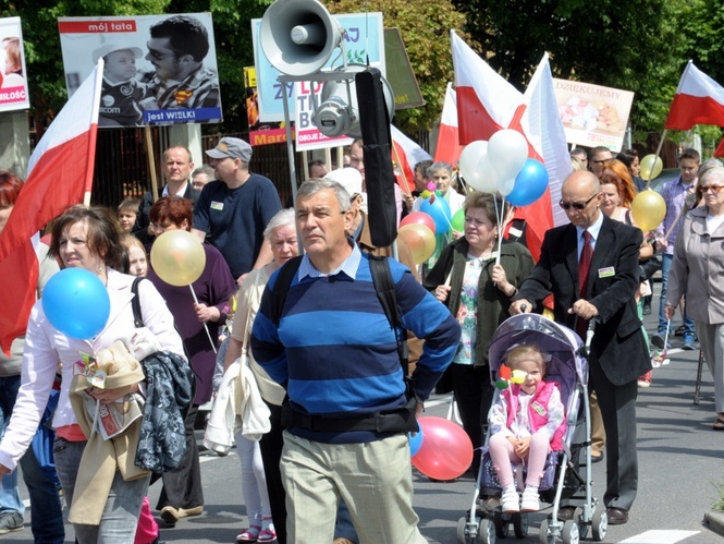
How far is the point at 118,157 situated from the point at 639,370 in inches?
678

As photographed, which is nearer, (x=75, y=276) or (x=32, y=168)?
(x=75, y=276)

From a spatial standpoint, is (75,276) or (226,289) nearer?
(75,276)

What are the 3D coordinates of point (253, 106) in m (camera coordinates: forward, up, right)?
(19.00, 2.25, -1.48)

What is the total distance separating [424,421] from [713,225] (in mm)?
5124

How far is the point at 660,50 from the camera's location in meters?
37.0

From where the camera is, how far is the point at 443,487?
9.19 metres

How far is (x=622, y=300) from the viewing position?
7627 mm

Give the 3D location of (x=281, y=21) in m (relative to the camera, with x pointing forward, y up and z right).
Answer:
(7.11, 1.27, -0.41)

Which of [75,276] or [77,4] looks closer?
[75,276]

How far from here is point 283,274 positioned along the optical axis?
18.0 feet

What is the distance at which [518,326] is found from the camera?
754 cm

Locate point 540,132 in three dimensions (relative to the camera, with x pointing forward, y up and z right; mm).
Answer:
(10870, 1085, 1391)

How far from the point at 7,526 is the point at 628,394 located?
12.2 ft

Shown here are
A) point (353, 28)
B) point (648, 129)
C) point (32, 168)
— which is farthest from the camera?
point (648, 129)

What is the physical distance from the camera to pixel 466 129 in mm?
11211

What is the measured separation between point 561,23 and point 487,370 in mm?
28907

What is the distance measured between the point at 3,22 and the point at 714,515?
324 inches

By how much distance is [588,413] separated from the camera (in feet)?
24.3

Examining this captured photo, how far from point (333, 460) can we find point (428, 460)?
1659mm

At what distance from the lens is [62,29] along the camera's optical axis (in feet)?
46.8

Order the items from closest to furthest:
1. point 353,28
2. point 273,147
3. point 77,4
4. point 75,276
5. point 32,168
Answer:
1. point 75,276
2. point 32,168
3. point 353,28
4. point 77,4
5. point 273,147

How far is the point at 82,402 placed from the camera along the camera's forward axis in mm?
5578
